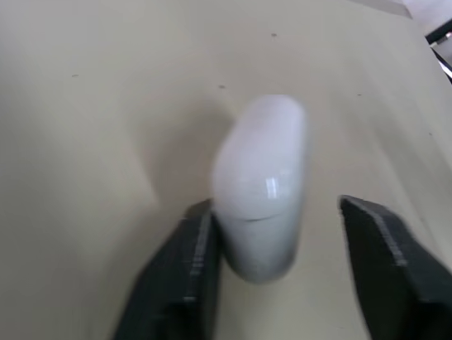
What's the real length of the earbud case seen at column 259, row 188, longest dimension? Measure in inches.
It comes to about 2.2 inches.
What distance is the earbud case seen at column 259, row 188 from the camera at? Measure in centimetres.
I'd say 7.7 centimetres.
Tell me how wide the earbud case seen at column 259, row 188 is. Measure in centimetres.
I'd put it at 2.4 centimetres.
